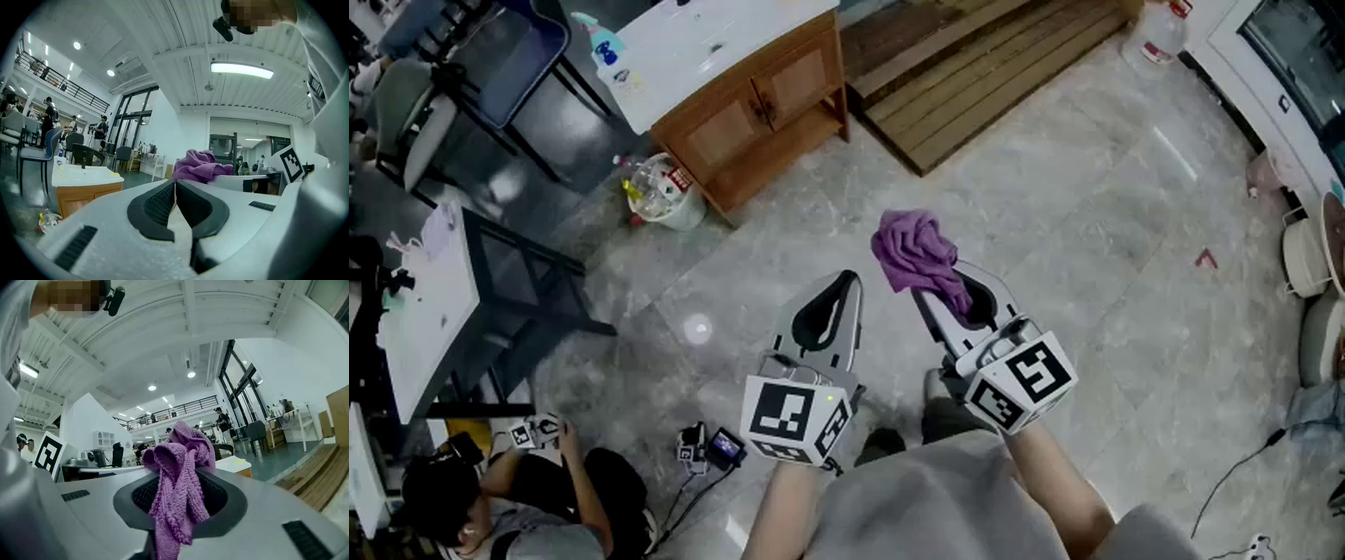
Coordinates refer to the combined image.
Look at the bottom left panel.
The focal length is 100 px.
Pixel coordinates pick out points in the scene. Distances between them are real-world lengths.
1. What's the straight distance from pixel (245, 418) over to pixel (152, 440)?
Approximately 6.06 m.
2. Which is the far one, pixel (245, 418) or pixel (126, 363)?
Farther: pixel (245, 418)
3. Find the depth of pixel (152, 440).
Around 6.91 m.
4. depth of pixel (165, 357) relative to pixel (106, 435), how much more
0.83 m farther.
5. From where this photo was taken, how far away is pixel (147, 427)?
Roughly 6.90 m from the viewpoint.
